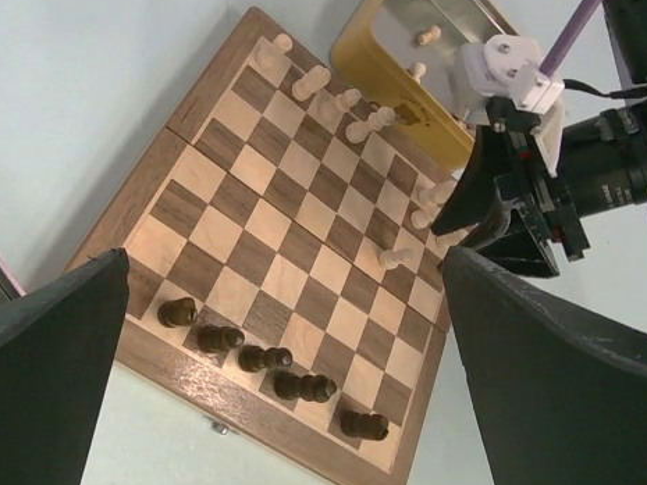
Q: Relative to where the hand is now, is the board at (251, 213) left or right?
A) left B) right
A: A
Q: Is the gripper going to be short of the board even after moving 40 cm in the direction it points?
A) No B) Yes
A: A
